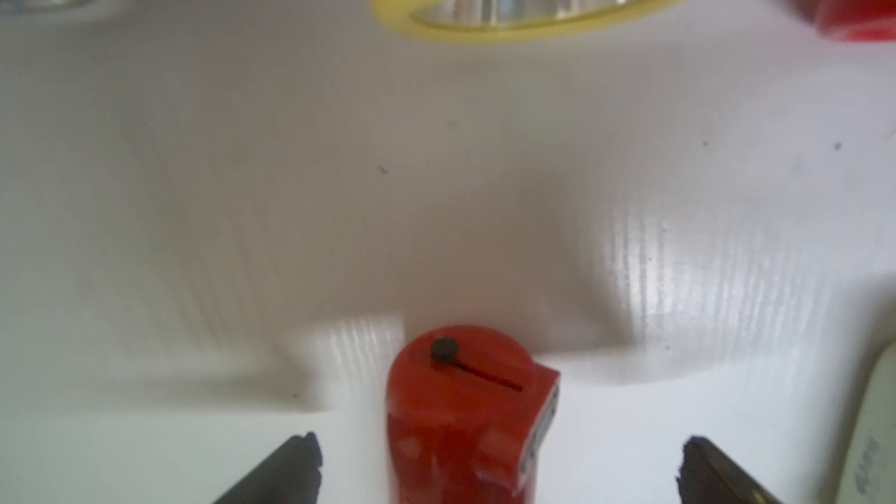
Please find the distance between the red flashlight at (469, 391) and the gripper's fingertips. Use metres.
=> 0.023 m
